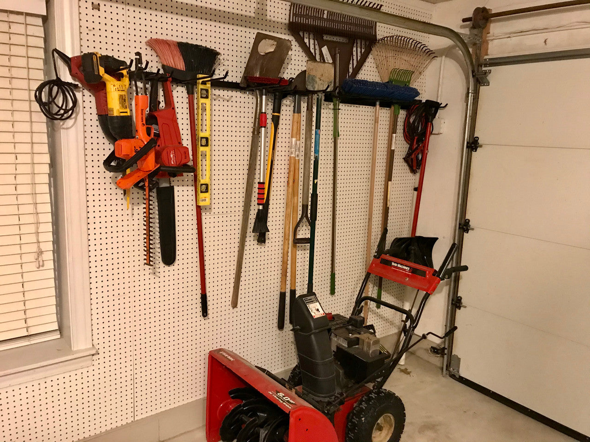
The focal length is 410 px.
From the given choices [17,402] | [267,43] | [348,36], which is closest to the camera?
[17,402]

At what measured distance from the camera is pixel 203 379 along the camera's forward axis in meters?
2.18

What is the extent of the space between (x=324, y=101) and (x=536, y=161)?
1.23 m

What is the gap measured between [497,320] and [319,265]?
1.14 meters

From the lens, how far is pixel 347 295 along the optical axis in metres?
2.74

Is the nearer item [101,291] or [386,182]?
[101,291]

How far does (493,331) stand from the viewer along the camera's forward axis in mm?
2564

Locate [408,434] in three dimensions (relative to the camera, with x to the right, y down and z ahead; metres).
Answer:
(0.61, 1.15, 2.24)

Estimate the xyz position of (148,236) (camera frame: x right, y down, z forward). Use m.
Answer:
(-0.63, 0.07, 1.79)

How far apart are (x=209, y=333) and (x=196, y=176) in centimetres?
82

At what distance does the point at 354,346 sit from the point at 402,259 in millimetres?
688

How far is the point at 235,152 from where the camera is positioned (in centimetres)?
206

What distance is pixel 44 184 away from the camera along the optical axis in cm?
173

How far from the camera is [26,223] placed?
1.71m

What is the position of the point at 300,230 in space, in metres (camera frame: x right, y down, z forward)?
(0.03, 0.06, 2.40)

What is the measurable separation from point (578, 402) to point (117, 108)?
2684 mm

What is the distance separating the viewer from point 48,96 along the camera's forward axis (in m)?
1.58

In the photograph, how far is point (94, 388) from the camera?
6.07 feet

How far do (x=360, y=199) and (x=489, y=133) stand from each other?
865 millimetres

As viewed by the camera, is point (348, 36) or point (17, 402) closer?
point (17, 402)

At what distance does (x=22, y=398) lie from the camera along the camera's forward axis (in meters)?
1.67

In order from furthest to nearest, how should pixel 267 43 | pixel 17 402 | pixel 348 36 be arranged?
pixel 348 36, pixel 267 43, pixel 17 402

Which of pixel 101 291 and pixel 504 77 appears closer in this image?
pixel 101 291
